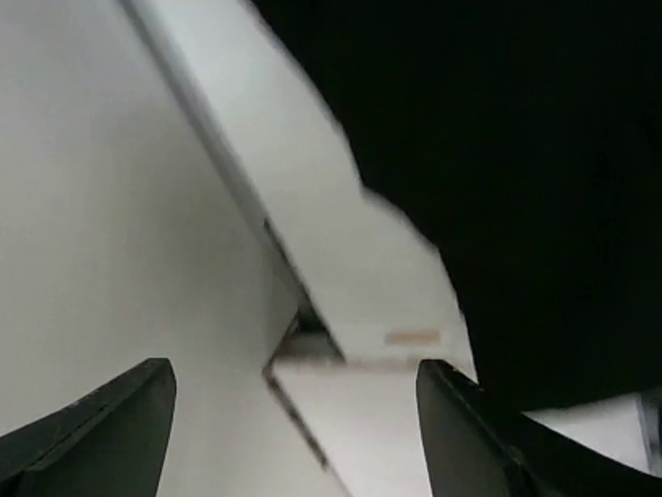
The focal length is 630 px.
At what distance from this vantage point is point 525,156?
21.0 centimetres

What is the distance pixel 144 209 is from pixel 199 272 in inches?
1.82

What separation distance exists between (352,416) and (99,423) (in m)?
0.267

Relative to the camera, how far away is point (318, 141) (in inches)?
9.74

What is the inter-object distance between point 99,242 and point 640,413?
24.8 centimetres

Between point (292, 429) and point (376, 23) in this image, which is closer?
point (376, 23)

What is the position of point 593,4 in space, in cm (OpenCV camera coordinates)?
(7.1, -6.6, 17.8)

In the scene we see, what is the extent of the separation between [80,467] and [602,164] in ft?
0.580

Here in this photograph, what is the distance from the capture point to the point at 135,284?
29.7cm

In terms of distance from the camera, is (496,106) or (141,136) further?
(141,136)

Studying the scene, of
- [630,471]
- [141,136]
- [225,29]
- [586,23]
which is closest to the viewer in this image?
[630,471]

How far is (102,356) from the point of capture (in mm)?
277

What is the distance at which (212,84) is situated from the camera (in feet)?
0.819

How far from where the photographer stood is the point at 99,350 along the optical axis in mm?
275

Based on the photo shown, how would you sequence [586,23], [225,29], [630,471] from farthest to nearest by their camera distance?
[225,29]
[586,23]
[630,471]

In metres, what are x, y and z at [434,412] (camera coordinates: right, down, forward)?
(0.021, 0.033, 0.125)

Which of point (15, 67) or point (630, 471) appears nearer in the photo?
point (630, 471)

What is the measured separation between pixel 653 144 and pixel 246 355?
0.775ft

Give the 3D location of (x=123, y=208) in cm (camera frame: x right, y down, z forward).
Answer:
(-9.7, -1.9, 29.5)

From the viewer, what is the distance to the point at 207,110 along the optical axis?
10.22 inches

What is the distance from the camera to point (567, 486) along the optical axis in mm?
71

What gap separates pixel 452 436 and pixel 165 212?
236 millimetres

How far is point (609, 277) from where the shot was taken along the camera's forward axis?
221mm
